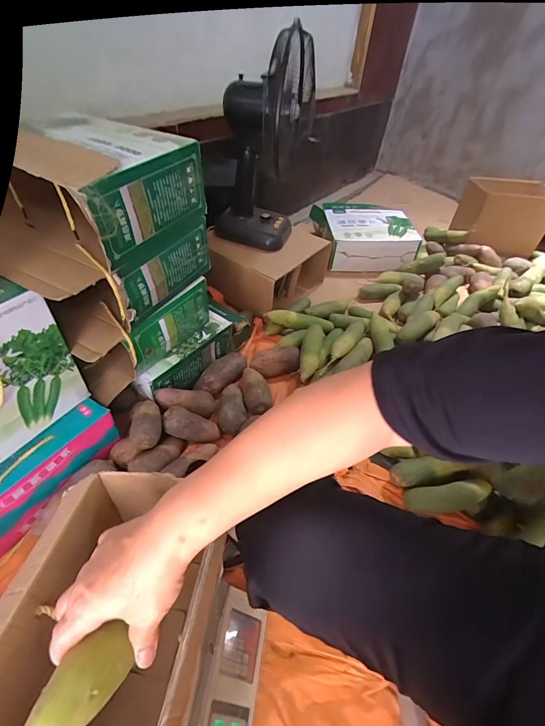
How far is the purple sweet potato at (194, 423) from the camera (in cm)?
78.2
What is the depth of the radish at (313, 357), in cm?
96.4
